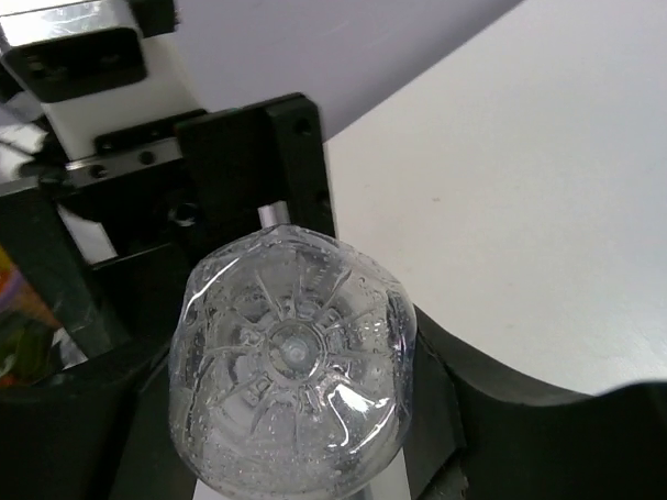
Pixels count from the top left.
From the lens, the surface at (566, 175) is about 49 cm away.
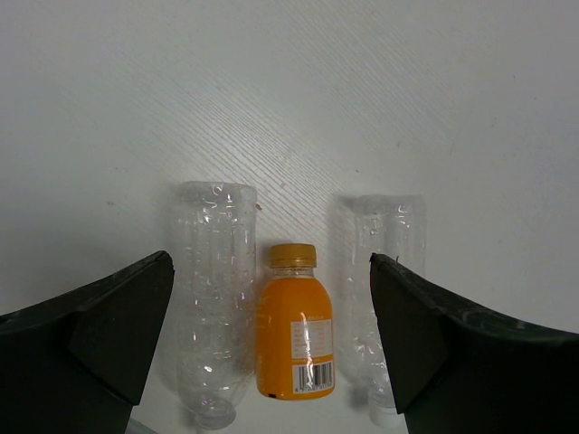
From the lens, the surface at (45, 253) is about 27 cm away.
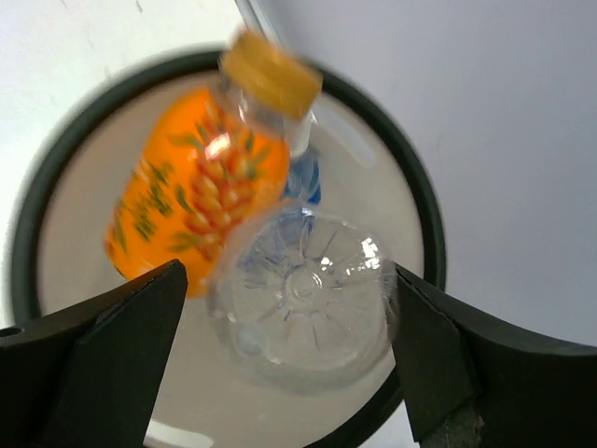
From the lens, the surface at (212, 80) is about 16 cm away.
